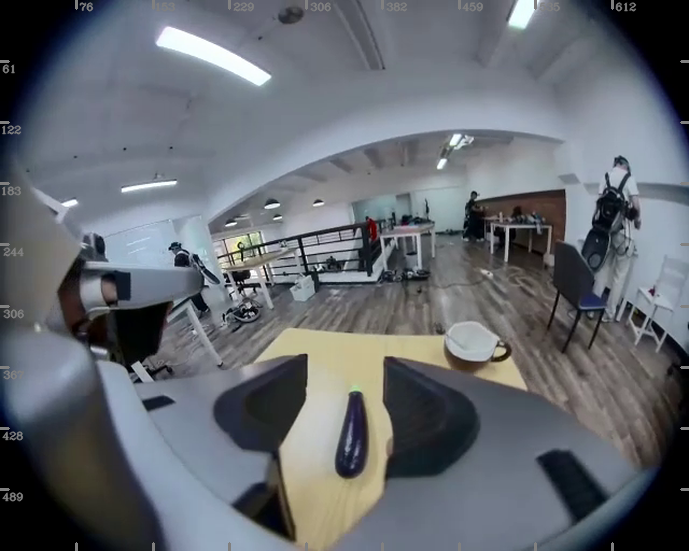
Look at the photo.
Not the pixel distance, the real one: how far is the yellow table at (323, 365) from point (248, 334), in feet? 6.9 ft
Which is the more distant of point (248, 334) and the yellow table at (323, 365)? point (248, 334)
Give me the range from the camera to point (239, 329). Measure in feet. 6.7 ft
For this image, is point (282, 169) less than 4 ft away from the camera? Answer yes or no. no
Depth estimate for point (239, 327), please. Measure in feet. 6.9 ft
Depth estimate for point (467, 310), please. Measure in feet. 5.2 ft
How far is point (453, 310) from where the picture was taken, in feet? 5.3 ft
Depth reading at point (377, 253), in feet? 11.7 ft
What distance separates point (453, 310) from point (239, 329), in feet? 9.2 ft
